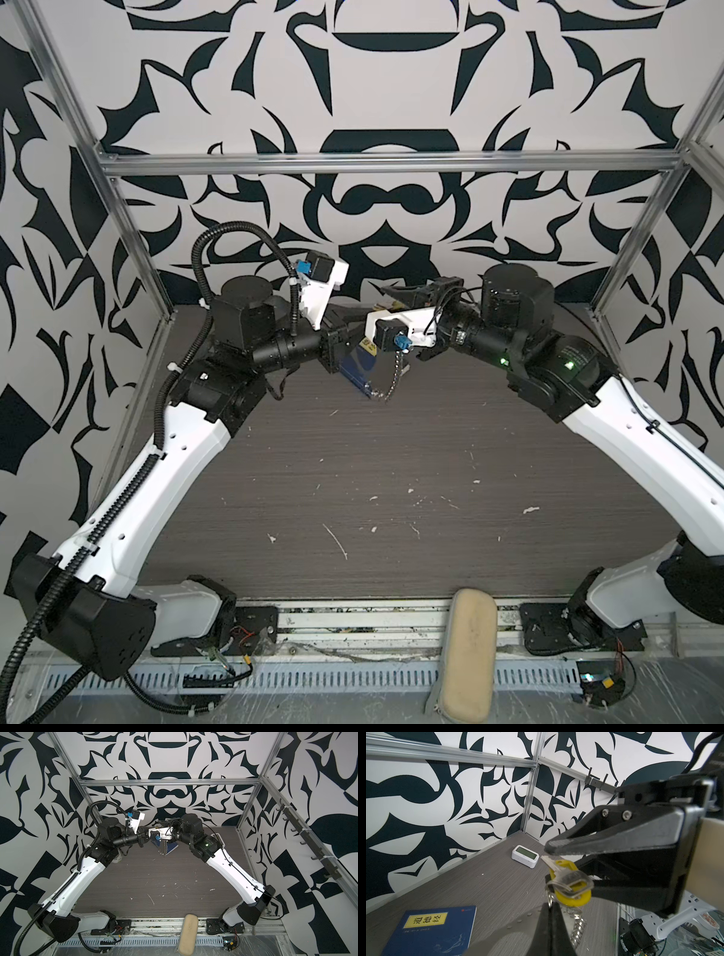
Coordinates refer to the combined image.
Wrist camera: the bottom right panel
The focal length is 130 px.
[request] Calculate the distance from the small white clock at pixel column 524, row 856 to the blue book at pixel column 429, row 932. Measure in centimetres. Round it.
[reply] Roughly 40 centimetres.
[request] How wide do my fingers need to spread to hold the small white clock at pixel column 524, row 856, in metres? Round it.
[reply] I'd estimate 0.08 metres.
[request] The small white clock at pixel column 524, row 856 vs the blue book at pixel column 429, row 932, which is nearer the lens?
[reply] The blue book is the nearer one.
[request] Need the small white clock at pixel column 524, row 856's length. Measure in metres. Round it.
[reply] I'd say 0.14 metres.
